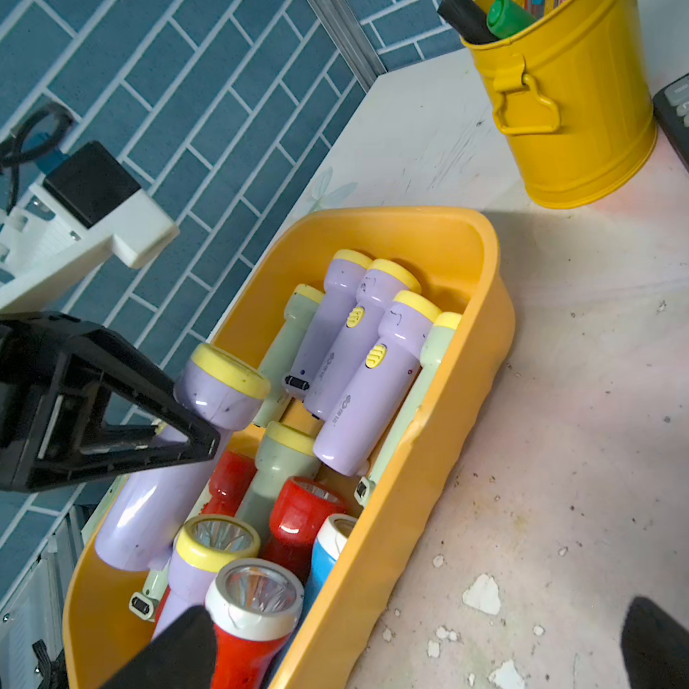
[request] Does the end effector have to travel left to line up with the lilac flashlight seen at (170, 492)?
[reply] yes
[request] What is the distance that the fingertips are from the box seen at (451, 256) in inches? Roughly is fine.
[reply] ~9 inches
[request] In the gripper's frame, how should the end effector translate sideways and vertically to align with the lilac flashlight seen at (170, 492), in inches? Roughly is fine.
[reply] 5 inches to the left, 3 inches down
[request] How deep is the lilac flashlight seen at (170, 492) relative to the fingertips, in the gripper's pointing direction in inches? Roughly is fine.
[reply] ~5 inches
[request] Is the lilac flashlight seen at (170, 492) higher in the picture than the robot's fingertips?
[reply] yes
